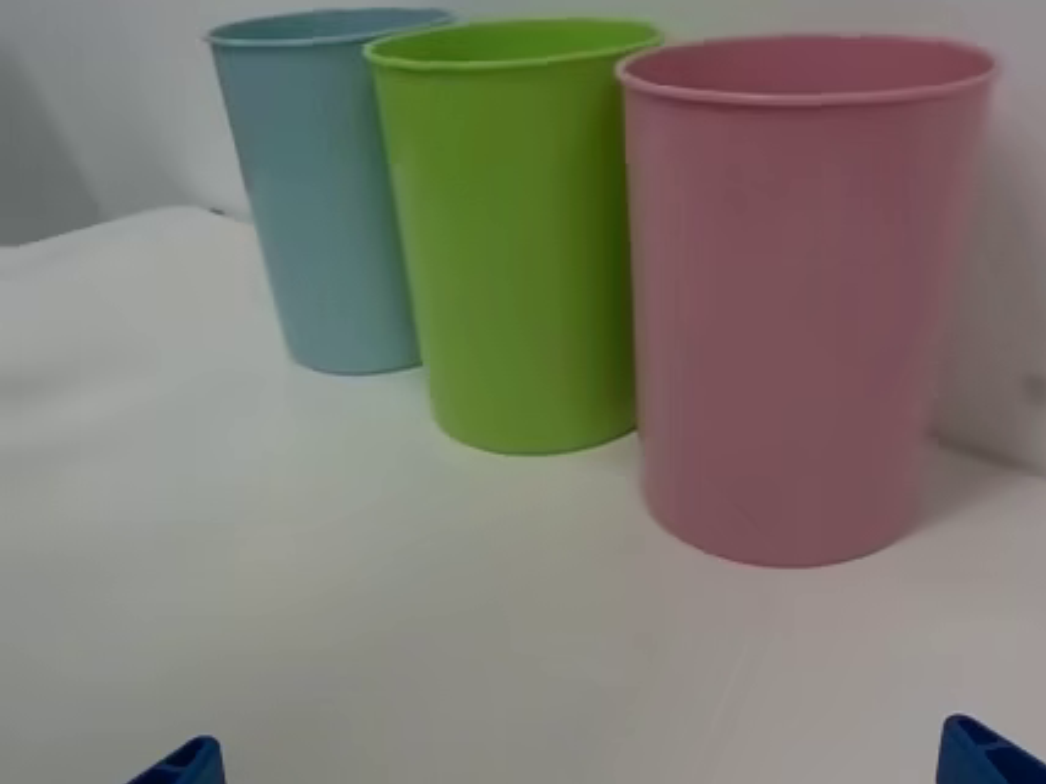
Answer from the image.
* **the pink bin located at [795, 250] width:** 14.1 centimeters.
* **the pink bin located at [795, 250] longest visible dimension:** 26.5 centimeters.
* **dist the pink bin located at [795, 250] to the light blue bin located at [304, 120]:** 34.7 centimeters.
